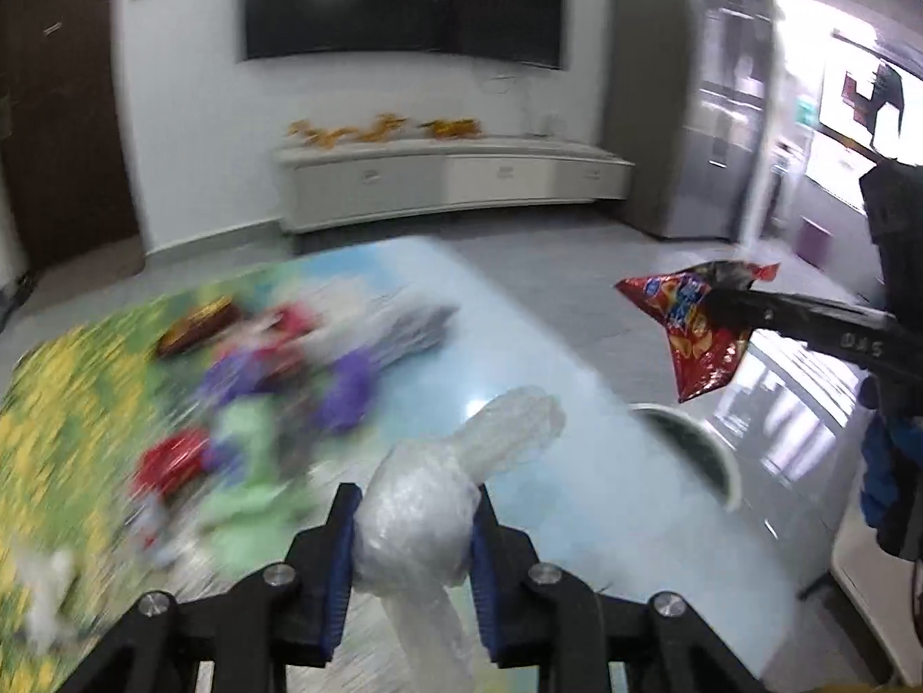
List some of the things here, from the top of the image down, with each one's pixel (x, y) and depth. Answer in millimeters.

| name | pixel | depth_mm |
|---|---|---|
| white TV cabinet | [344, 184] | 1449 |
| red plastic wrapper | [272, 332] | 335 |
| red plastic wrapper | [705, 357] | 182 |
| purple plastic wrapper | [235, 374] | 279 |
| purple plastic wrapper | [345, 404] | 289 |

